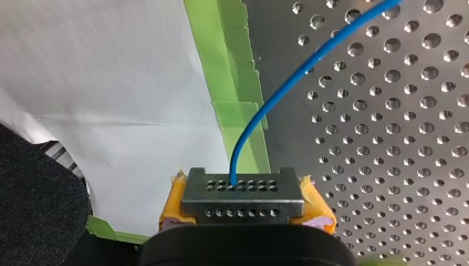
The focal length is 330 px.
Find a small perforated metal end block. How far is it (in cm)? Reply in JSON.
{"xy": [264, 201], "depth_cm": 11.0}
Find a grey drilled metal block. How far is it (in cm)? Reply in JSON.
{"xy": [368, 130], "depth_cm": 23.6}
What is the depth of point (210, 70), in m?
0.250
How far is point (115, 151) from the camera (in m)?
0.386
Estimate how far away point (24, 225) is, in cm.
40.6
